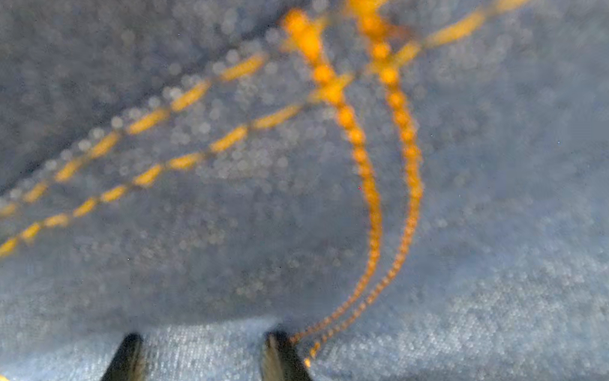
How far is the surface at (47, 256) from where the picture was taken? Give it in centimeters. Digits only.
6.9
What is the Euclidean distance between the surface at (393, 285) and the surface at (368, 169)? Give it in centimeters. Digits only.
3.2
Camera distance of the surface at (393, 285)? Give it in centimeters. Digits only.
9.4
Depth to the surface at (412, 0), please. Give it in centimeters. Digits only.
5.4
